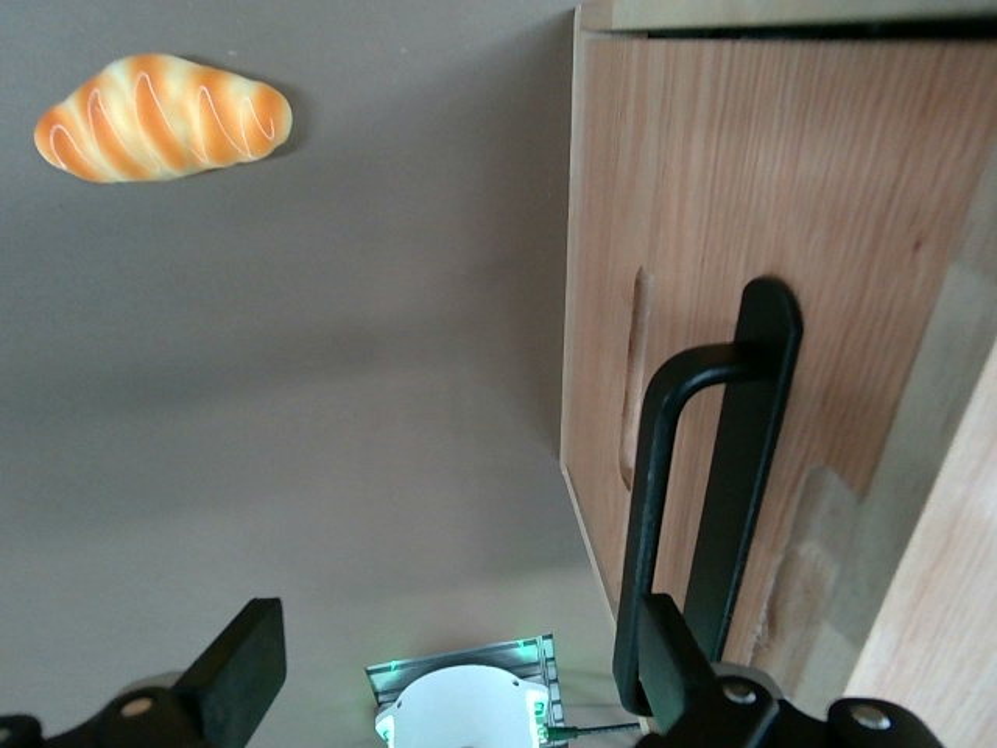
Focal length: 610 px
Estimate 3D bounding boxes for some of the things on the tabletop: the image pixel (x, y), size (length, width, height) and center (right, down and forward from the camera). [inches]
- toy bread: [142, 117]; [5.2, 2.3, 1.4]; [-7.4, -5.7, 13.5] in

